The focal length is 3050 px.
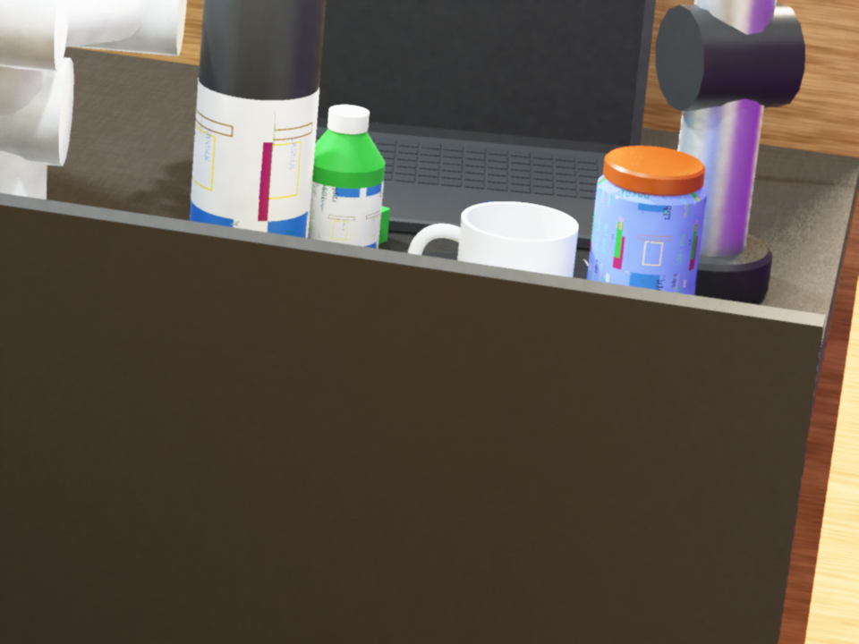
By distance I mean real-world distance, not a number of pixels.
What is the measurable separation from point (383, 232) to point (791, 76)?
344mm

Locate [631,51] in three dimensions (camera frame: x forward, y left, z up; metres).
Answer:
(2.589, -0.171, 0.230)

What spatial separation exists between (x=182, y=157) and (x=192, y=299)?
31.24 inches

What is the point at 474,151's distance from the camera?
2.580 meters

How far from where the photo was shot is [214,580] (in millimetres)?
1815

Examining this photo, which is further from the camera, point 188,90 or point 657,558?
point 188,90

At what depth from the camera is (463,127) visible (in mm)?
2608

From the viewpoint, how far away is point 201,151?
7.260 ft

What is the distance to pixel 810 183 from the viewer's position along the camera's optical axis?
2.621 meters

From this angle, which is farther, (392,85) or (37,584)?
(392,85)

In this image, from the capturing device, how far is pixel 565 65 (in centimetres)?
259.3

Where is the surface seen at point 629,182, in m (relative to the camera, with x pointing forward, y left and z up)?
(2.149, -0.141, 0.099)

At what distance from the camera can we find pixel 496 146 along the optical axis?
2603mm

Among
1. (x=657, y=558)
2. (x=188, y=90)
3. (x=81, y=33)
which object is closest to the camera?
(x=657, y=558)

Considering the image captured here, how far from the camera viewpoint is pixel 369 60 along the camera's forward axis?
2.595 meters

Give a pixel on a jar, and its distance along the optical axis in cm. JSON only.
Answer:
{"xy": [649, 219], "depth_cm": 214.9}

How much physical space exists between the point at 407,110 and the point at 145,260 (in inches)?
34.45

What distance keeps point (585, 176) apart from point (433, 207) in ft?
0.554
